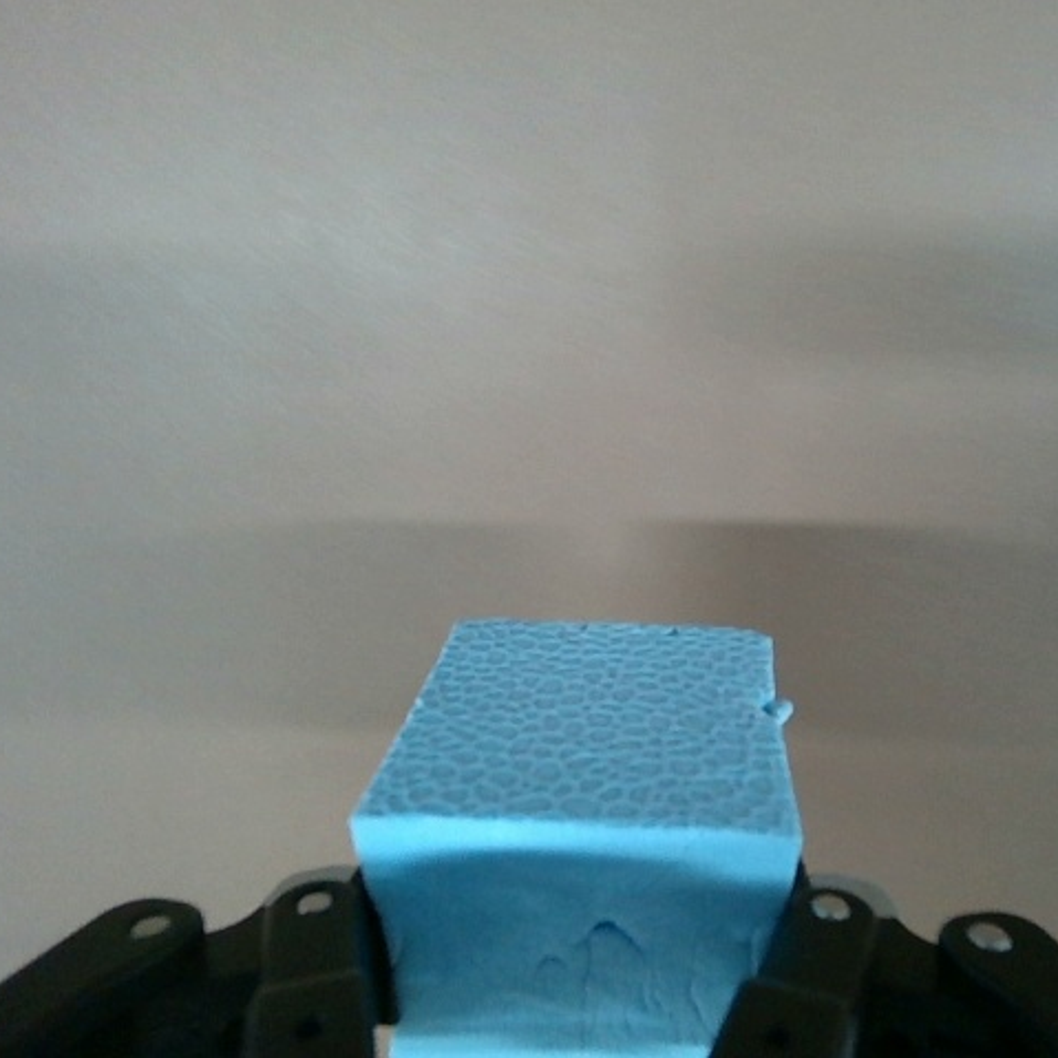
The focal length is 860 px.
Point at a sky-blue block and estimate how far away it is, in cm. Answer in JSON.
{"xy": [577, 820], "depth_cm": 10.8}
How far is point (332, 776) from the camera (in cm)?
28.2
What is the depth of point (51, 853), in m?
0.298
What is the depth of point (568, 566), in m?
0.255
